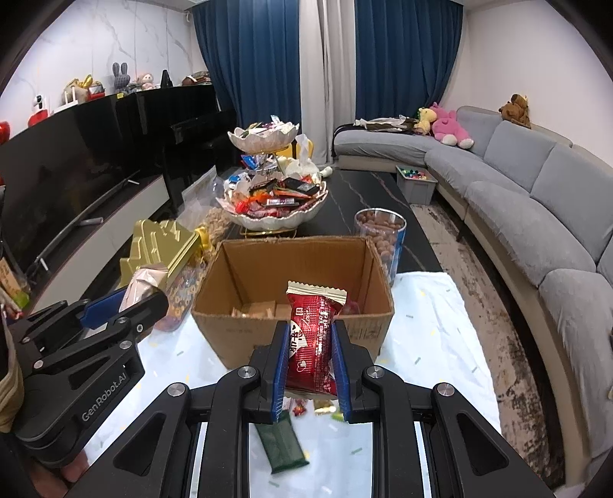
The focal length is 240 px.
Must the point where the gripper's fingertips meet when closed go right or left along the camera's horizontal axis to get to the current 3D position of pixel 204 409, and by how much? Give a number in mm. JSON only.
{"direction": "left", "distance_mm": 37}

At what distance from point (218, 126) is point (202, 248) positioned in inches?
79.05

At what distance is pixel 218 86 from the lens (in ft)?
6.456

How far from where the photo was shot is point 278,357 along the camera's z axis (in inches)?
3.51

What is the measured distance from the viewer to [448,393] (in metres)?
0.062

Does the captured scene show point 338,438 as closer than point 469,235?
Yes

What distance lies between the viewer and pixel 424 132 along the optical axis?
187.6 cm

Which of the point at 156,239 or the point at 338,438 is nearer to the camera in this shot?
the point at 338,438

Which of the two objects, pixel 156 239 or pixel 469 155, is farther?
pixel 469 155

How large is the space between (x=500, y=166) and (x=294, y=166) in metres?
1.617

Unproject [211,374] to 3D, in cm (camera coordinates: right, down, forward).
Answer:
(-16.0, 18.0, 33.1)

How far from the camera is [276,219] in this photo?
49.3 cm

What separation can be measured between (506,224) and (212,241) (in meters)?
1.085

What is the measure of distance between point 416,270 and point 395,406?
498 mm

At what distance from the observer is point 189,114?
1.769m

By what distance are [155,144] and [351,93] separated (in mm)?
1979

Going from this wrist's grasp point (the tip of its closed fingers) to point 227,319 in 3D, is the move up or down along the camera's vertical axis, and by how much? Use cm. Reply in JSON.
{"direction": "down", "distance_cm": 2.4}

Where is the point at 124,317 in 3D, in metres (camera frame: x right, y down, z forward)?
(-0.108, 0.031, 0.103)

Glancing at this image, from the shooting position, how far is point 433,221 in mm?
1426

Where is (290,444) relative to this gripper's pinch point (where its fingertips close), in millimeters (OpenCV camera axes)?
(-26, 197, 110)

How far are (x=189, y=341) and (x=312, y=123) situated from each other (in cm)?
243.8

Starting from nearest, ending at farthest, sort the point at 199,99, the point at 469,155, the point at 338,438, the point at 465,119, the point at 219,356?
the point at 338,438
the point at 219,356
the point at 469,155
the point at 465,119
the point at 199,99

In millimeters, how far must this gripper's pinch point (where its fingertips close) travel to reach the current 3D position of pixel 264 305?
315

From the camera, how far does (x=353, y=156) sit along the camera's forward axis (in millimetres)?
1744

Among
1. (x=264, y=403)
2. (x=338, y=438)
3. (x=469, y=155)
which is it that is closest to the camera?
(x=264, y=403)

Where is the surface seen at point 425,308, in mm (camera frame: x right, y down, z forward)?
(223, 87, 413)

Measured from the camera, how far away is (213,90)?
6.614ft
